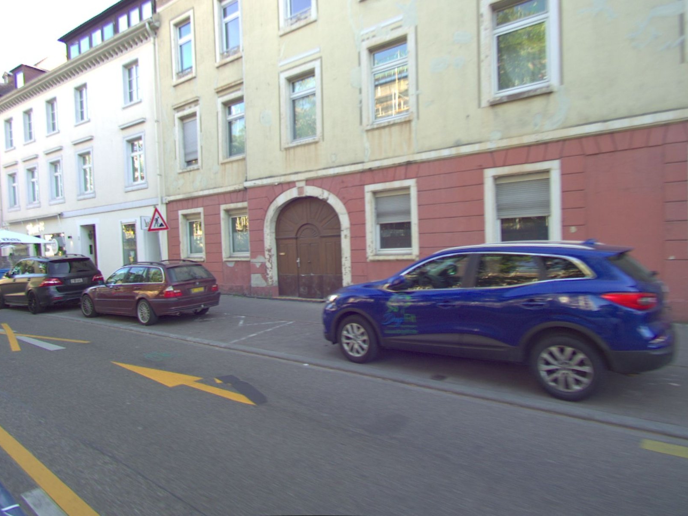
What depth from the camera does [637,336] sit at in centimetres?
423

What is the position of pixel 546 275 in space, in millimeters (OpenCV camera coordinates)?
(2178, 181, 4803)

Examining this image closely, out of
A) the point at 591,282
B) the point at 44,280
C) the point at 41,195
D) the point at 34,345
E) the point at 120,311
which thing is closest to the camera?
the point at 591,282

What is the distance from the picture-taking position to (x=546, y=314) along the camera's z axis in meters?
4.64

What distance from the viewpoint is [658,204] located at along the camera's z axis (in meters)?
7.86

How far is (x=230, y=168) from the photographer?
14131 millimetres

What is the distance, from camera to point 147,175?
16.8m

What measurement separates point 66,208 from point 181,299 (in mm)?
14957

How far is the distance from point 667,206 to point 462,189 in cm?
357

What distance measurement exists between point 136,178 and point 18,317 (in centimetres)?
790

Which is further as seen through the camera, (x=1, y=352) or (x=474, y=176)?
(x=474, y=176)

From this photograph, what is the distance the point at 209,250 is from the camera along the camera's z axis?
14953mm

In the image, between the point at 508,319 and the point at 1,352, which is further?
the point at 1,352

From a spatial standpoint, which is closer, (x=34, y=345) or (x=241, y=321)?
(x=34, y=345)

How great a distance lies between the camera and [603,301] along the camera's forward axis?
14.4ft

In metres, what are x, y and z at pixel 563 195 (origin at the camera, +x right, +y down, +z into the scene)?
(4.26, -1.19, 8.68)

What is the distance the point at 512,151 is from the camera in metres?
9.12

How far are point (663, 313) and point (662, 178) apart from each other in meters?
4.68

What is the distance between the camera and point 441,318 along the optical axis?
5.29 m

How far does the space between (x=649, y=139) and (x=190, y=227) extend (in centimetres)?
1401

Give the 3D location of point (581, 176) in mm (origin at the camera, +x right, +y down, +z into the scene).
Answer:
(4487, -1510, 8478)

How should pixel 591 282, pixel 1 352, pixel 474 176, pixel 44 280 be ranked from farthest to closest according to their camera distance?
pixel 44 280 > pixel 474 176 > pixel 1 352 > pixel 591 282

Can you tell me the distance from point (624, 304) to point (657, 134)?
16.7 ft
